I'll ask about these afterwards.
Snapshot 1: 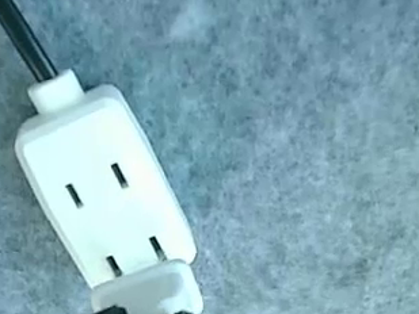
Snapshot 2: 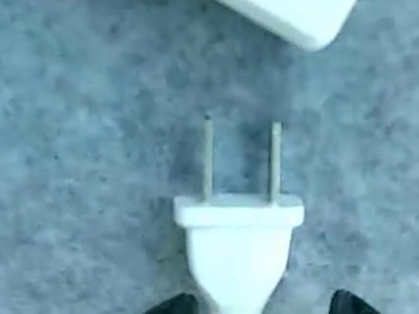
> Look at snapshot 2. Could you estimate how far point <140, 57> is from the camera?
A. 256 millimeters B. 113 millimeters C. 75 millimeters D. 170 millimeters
B. 113 millimeters
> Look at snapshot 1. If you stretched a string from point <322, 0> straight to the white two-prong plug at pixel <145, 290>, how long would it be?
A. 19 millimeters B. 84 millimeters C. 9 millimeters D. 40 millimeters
B. 84 millimeters
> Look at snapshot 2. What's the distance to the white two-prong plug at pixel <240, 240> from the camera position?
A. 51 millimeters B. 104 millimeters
B. 104 millimeters
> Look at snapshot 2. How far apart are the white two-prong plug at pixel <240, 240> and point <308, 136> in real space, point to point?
25 millimeters
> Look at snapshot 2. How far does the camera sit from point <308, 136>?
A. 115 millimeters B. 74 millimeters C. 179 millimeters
A. 115 millimeters
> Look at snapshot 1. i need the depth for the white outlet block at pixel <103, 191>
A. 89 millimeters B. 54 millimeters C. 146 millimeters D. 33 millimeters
C. 146 millimeters
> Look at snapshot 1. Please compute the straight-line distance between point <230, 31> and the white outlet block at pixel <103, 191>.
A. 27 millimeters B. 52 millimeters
B. 52 millimeters
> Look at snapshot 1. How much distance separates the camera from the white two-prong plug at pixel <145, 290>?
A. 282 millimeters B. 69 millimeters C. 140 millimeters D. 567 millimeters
C. 140 millimeters
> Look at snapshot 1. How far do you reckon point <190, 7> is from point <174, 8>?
4 millimeters
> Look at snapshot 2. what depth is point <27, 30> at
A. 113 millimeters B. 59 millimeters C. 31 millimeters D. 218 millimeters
A. 113 millimeters
